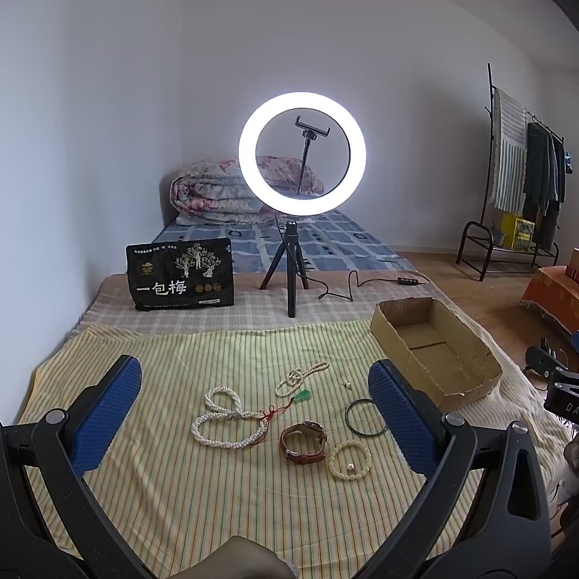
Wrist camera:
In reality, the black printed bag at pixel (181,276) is 6 in wide.
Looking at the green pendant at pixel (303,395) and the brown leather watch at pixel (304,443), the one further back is the green pendant.
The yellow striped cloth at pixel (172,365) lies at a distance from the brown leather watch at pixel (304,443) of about 10 in.
